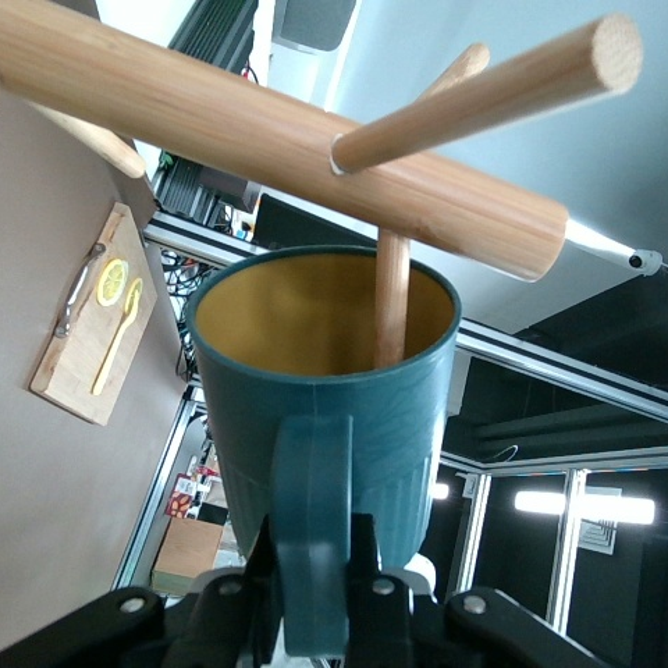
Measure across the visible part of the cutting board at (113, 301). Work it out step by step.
Real size ≈ 24.2 cm
Edges: (66, 408), (140, 240)
Size in pixels = √((140 - 66)² + (408 - 240)²) = 184 px
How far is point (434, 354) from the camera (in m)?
0.132
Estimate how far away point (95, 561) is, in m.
1.265
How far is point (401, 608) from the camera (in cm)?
10.8
